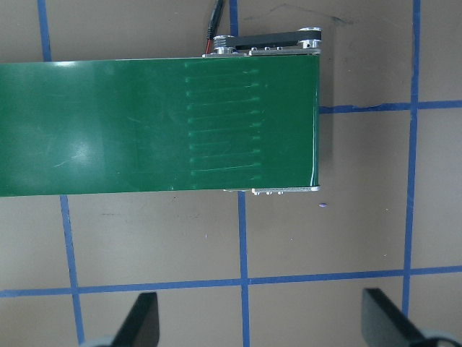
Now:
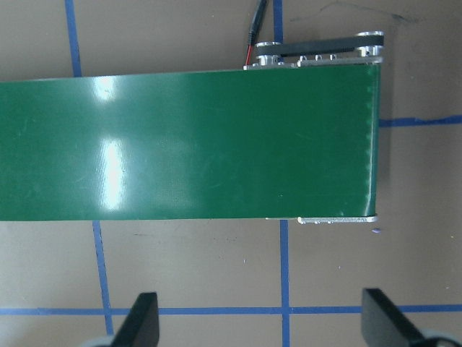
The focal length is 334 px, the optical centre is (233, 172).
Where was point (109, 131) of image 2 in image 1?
[75, 110]
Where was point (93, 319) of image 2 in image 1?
[60, 299]
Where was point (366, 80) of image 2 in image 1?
[307, 68]
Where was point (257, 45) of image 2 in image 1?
[215, 38]
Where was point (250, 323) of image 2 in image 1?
[212, 295]
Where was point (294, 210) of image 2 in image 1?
[248, 181]
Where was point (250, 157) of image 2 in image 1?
[208, 135]
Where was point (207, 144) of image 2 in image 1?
[170, 123]
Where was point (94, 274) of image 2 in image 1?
[62, 254]
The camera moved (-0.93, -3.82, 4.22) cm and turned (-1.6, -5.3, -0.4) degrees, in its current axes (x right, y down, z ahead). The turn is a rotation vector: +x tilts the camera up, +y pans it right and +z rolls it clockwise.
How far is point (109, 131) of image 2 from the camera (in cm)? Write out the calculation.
Same point in image 1: (75, 110)
Lens distortion: small
Corrected for the turn = (75, 110) rotated by (1.6, 5.3, 0.4) degrees = (111, 102)
Shift in y = 102 - 131 = -29 px
Pixels from centre = 102 - 172 = -70 px
Depth = (focal length × move down - pixels from centre × move ahead) / shift = (334 × (-3.82) - (-70) × 4.22) / (-29) = (-1275.88 - (-295.4)) / (-29) = -980.48 / (-29) = 33.8 cm
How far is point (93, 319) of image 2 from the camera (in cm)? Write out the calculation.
Same point in image 1: (60, 299)
Lens distortion: small
Corrected for the turn = (60, 299) rotated by (1.6, 5.3, 0.4) degrees = (98, 282)
Shift in y = 282 - 319 = -37 px
Pixels from centre = 282 - 172 = 110 px
Depth = (focal length × move down - pixels from centre × move ahead) / shift = (334 × (-3.82) - 110 × 4.22) / (-37) = (-1275.88 - 464.2) / (-37) = -1740.08 / (-37) = 47.0 cm
